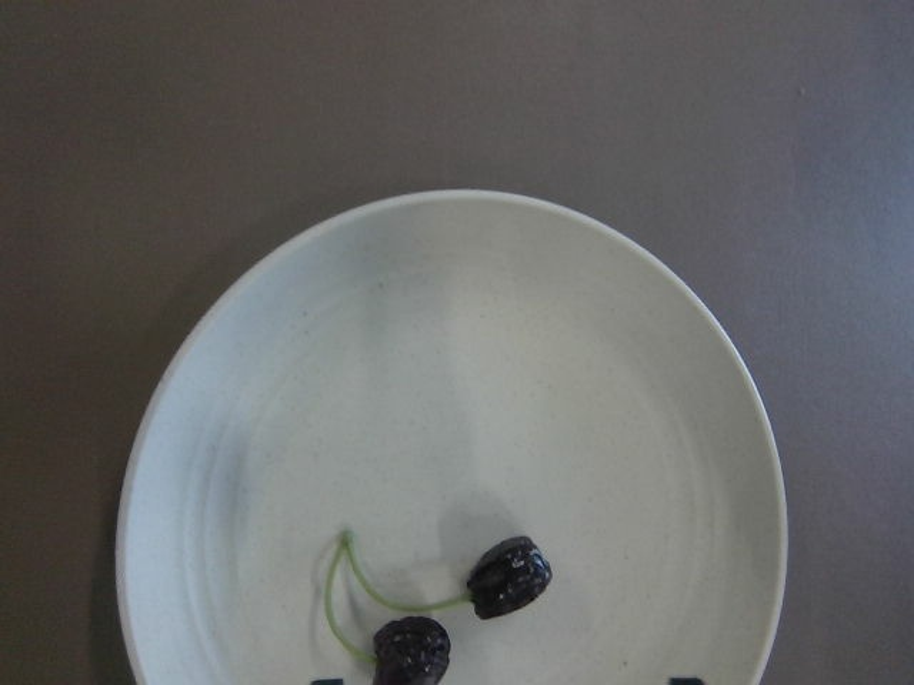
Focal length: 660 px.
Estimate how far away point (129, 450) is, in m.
0.202
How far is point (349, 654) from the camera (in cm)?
20.7
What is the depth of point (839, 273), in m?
0.261
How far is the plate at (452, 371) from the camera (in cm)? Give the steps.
Actual span: about 19.3 cm
Edges: (137, 438), (771, 438)
Span in the image = 771 - 137 = 634 px
Depth = focal length * actual span / span in the image = 660 * 19.3 / 634 = 20.1 cm
